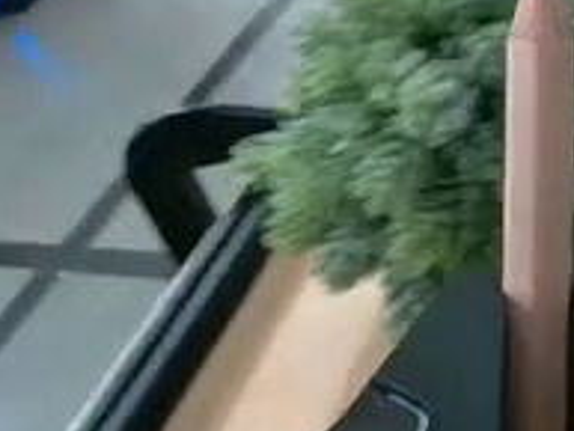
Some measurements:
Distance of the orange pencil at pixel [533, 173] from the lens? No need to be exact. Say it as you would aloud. nine centimetres
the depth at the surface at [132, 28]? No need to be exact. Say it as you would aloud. two hundred ninety-five centimetres
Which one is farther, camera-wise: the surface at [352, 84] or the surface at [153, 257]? the surface at [153, 257]
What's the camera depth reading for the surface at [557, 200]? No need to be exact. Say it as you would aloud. nine centimetres
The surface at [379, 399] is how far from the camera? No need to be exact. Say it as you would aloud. seven centimetres
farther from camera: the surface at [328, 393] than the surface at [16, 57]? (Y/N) N
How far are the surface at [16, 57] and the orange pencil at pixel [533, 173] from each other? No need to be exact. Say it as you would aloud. three hundred sixteen centimetres
